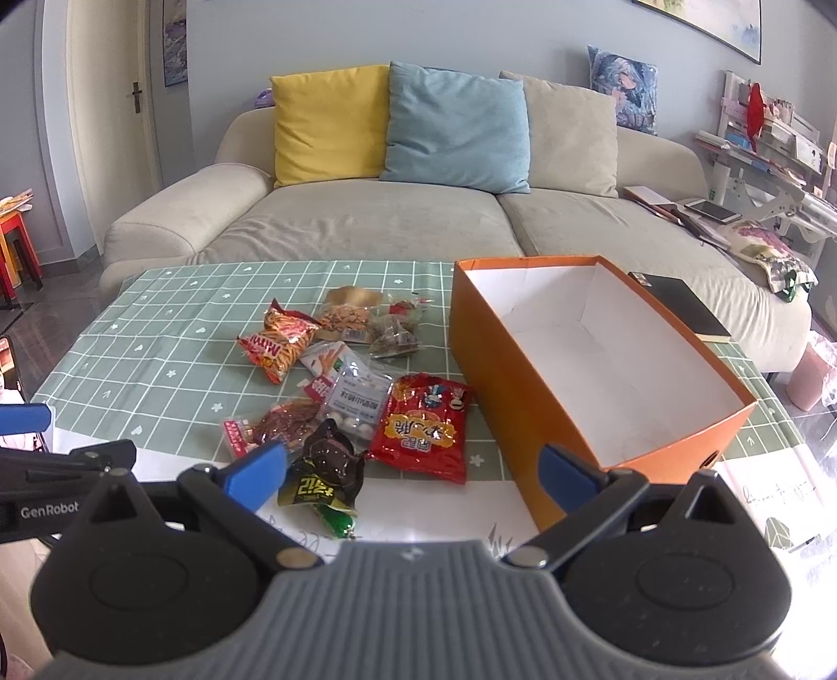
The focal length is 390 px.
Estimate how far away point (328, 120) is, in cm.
106.3
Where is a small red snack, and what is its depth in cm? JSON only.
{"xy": [419, 435], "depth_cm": 35.6}
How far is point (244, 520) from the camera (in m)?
0.065
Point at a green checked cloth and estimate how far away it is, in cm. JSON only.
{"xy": [158, 369], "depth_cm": 44.9}
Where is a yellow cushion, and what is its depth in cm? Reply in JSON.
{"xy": [332, 116], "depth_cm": 105.9}
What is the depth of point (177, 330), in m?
0.520
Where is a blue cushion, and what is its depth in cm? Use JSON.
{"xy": [457, 128], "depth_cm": 101.9}
